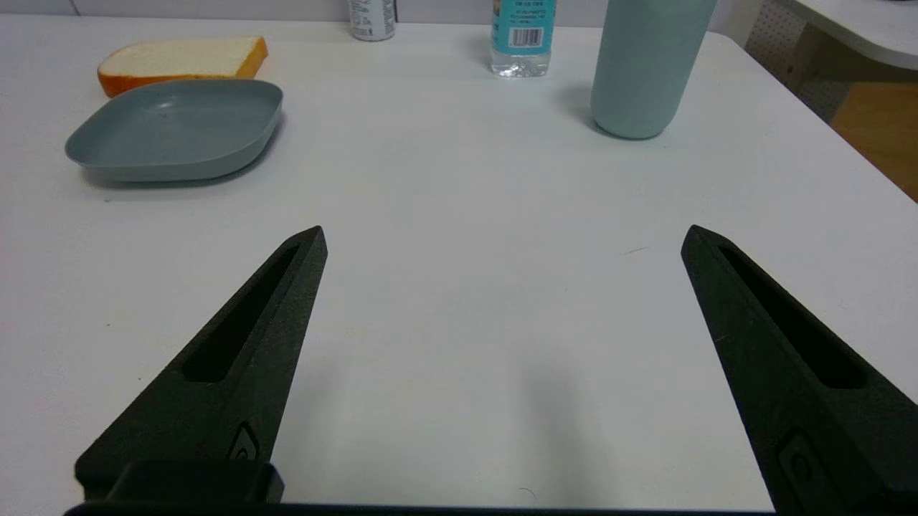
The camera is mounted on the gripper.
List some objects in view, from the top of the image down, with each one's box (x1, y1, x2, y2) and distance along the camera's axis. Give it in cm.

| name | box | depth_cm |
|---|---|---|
| clear plastic bottle | [491, 0, 556, 77] | 41.3 |
| bread slice | [98, 36, 268, 97] | 41.2 |
| gray plastic plate | [65, 80, 283, 181] | 36.4 |

